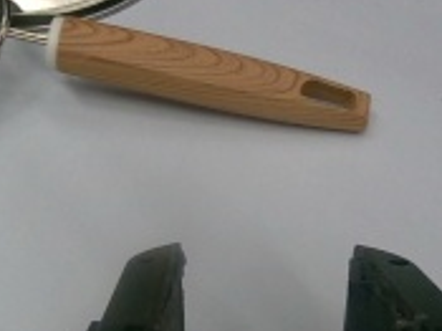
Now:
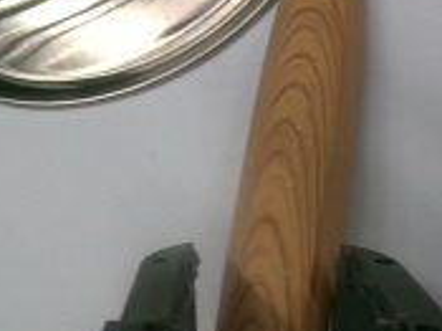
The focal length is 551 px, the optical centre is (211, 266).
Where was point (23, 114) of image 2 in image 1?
out of view
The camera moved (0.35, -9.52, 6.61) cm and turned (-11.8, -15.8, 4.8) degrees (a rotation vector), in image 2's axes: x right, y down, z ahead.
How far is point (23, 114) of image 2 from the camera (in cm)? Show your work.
In image 1: out of view, so can't triangulate
Depth by eye ≈ 16.1 cm
